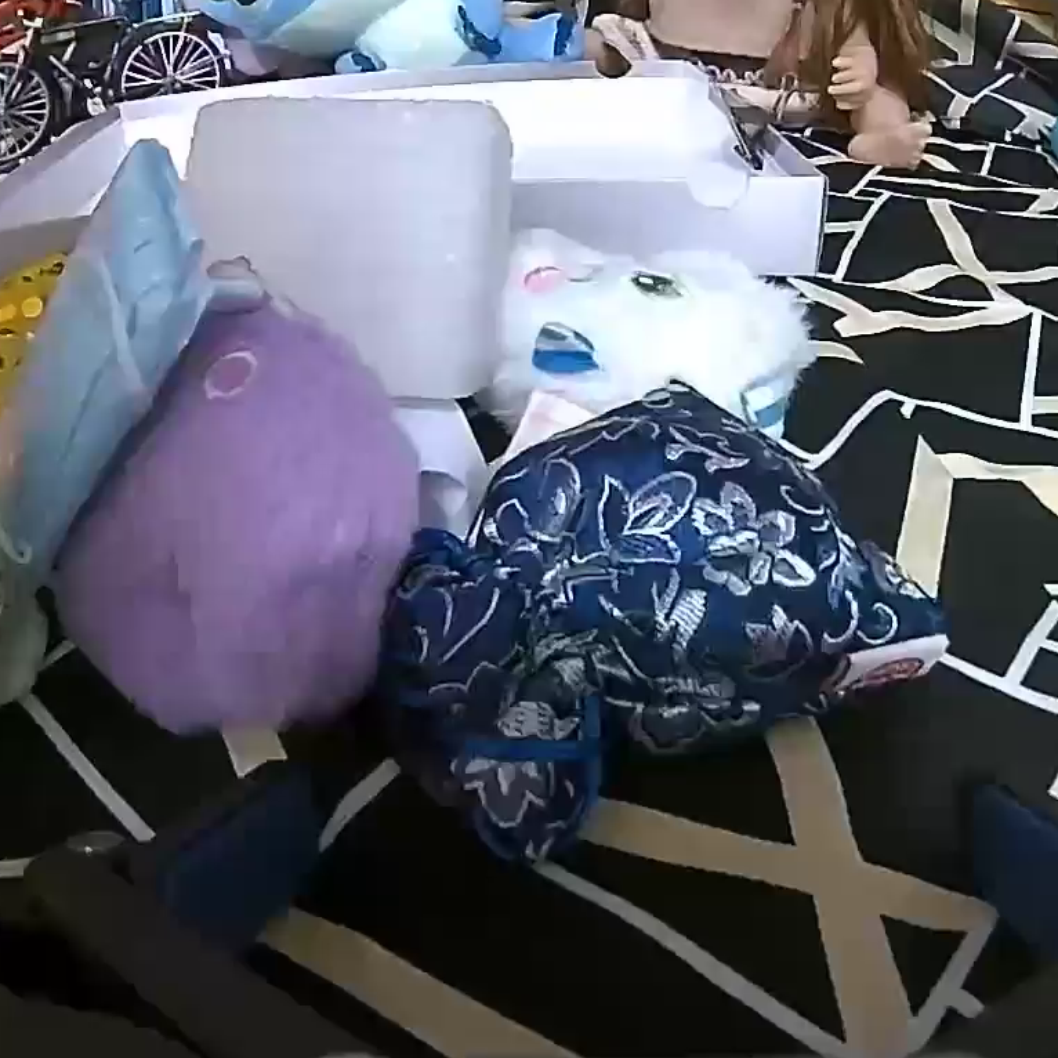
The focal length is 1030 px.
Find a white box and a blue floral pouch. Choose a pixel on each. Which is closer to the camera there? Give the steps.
White box: at (749, 195), depth ~ 31.3 cm
Blue floral pouch: at (652, 584), depth ~ 15.8 cm
Depths: 15.8 < 31.3
Closer: blue floral pouch
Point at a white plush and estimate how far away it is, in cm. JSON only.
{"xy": [652, 319], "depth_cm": 22.1}
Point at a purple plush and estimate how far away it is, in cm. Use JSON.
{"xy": [236, 529], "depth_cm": 13.9}
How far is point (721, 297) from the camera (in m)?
0.230
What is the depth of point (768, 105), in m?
0.499
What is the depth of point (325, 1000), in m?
0.125
